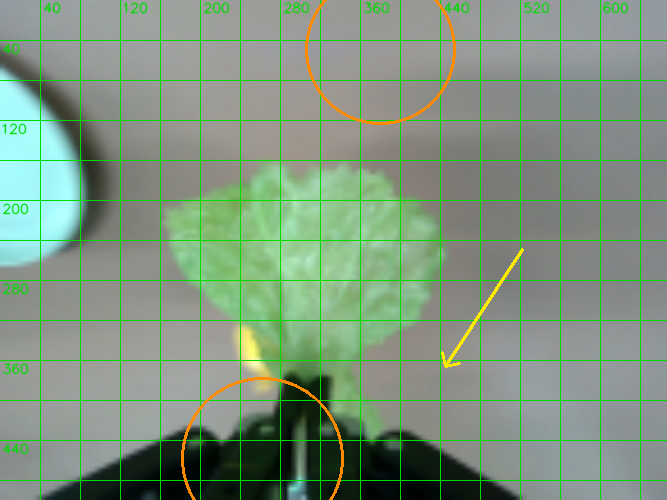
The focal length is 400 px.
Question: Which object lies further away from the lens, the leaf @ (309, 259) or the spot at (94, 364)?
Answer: The spot at (94, 364).

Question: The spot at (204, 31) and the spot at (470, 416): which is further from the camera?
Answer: The spot at (470, 416).

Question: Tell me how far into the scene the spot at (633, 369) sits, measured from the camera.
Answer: Roughly 50.7 cm.

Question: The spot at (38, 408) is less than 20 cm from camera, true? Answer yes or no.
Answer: No.

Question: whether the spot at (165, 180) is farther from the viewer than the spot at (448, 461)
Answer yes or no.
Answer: Yes.

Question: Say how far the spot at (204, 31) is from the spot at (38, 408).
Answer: Roughly 52.4 cm.

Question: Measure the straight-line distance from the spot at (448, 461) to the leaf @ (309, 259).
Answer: Roughly 7.6 cm.

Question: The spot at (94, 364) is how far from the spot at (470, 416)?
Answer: Roughly 48.9 cm.

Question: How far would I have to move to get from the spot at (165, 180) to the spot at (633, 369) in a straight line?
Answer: Roughly 59.1 cm.

